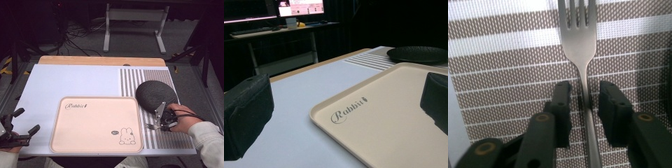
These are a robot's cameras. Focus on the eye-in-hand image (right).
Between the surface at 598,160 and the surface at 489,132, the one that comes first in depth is the surface at 598,160.
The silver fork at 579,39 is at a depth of 102mm.
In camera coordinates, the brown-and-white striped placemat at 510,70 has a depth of 110mm.
